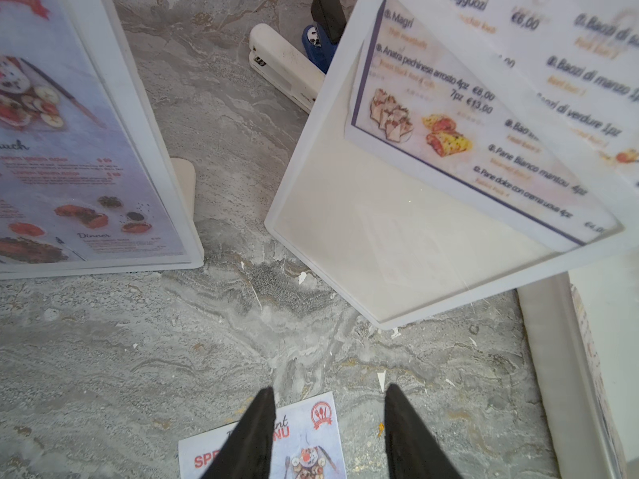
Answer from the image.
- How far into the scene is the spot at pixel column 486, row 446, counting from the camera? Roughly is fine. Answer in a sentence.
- In camera coordinates, the spot at pixel column 486, row 446 has a depth of 28 cm.
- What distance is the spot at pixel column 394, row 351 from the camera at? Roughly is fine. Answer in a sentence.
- The depth at the spot at pixel column 394, row 351 is 29 cm.
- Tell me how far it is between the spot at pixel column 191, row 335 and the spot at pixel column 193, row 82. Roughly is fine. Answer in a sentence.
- The actual distance between the spot at pixel column 191, row 335 and the spot at pixel column 193, row 82 is close to 25 cm.
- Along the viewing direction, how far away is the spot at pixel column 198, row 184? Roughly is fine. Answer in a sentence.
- In camera coordinates, the spot at pixel column 198, row 184 has a depth of 28 cm.
